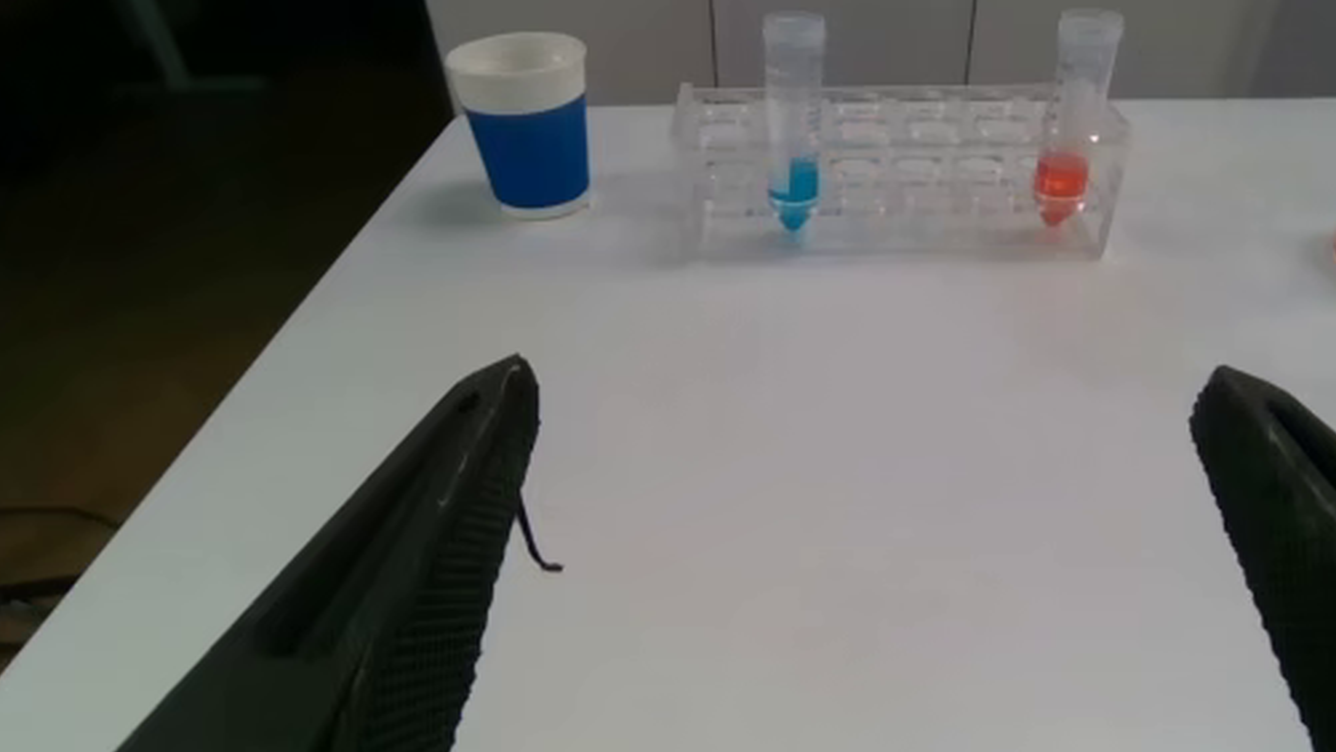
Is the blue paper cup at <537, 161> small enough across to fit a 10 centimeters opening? Yes
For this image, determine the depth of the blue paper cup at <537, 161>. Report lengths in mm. Roughly 499 millimeters.
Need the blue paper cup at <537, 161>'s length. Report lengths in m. About 0.109 meters.
